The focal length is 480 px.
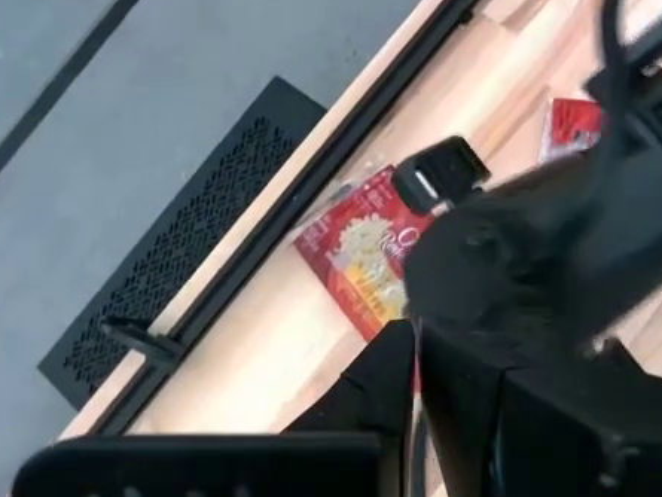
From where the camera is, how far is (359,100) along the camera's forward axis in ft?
1.306

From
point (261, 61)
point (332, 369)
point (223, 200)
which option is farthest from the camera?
point (261, 61)

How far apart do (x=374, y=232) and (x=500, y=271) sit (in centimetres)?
25.7

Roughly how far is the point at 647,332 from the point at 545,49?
238mm

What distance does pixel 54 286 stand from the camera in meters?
1.378

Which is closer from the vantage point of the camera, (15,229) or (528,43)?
(528,43)

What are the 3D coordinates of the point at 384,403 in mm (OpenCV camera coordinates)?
(8, 22, 67)

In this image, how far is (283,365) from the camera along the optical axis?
0.385 m

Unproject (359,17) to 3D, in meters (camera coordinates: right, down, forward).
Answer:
(0.078, -0.622, 1.296)

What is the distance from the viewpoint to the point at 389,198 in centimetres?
38.1

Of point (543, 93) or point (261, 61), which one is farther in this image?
point (261, 61)

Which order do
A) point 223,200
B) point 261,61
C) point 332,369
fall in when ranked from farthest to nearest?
point 261,61, point 223,200, point 332,369

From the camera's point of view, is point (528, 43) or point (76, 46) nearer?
point (528, 43)

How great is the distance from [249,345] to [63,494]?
0.365m

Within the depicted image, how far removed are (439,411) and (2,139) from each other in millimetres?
1796

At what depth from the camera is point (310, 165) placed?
400 millimetres

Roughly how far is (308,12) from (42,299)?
3.545ft

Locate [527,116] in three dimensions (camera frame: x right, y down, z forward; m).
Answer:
(0.158, -0.106, 0.376)

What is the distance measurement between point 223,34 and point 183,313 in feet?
3.981

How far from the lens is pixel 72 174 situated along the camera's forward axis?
1.435 metres

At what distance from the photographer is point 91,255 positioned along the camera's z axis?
1362mm

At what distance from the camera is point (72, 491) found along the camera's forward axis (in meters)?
0.040

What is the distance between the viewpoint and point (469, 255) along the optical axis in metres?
0.127
